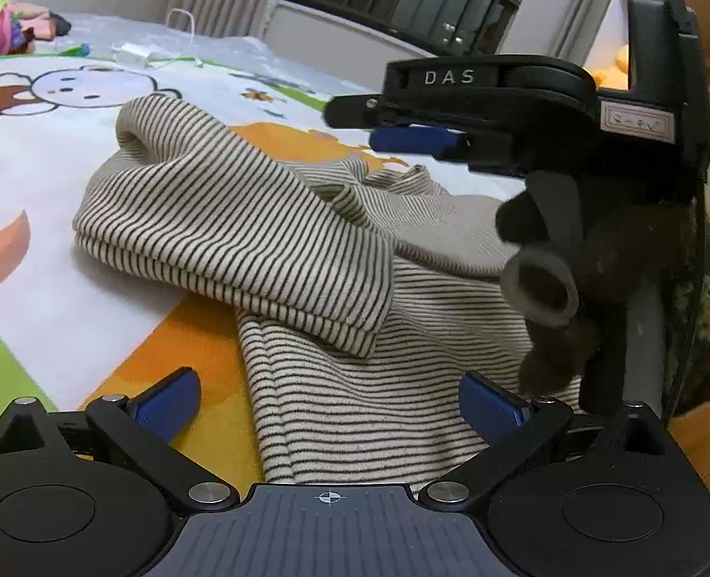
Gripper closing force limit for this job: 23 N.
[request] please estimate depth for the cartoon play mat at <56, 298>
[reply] 140 mm
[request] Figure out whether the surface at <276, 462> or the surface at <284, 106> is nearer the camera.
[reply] The surface at <276, 462>
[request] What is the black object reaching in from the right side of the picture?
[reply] It is another robot arm or gripper, with the letters DAS on it.
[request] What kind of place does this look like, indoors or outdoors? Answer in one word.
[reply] Indoors
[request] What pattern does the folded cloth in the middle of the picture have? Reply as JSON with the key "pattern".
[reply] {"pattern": "stripes"}
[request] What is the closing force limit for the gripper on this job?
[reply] The gripper's closing force limit is 23 N.
